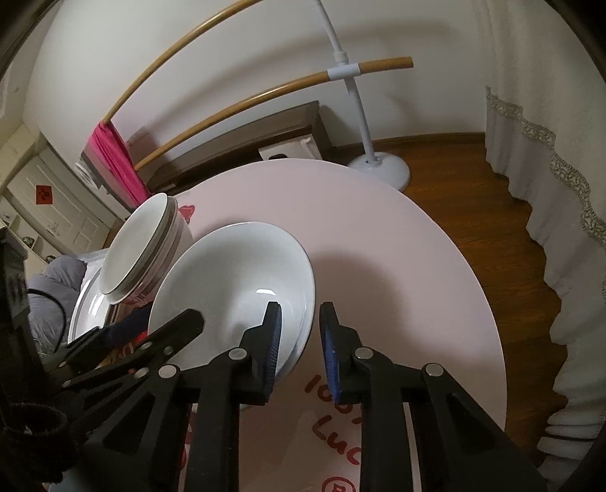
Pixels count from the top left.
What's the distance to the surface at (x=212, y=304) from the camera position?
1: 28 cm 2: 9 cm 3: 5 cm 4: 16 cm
4
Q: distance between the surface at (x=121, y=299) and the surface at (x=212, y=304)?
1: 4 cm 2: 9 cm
2
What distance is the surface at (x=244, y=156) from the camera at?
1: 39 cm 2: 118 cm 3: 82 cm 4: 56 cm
2
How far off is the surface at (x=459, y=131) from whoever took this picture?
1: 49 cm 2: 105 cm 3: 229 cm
2
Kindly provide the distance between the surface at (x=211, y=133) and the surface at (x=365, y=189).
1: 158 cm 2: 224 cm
1
